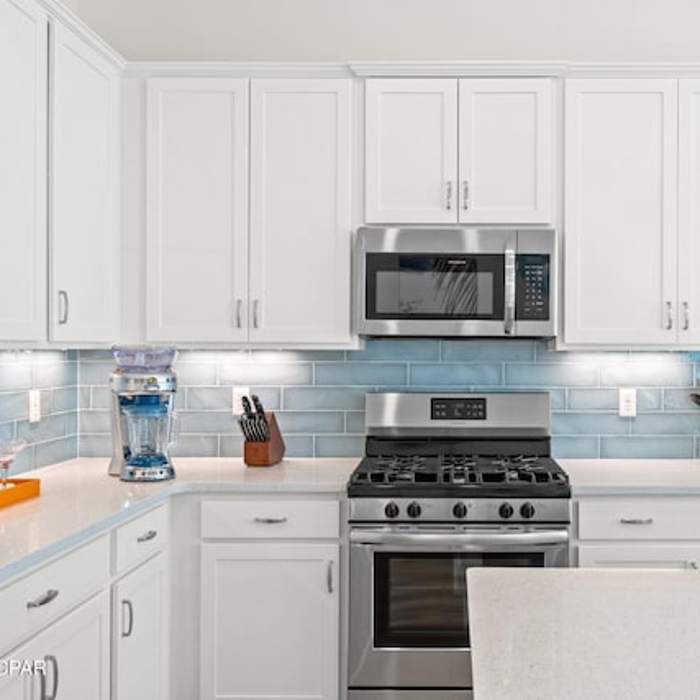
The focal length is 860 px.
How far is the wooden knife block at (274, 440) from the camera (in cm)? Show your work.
Opposite edges: (268, 410), (268, 467)
True size ≈ 21.3 cm
Size in pixels = 467 - 410 = 57 px
Distance = focal length · true size / size in pixels = 860 · 21.3 / 57 = 321.4 cm
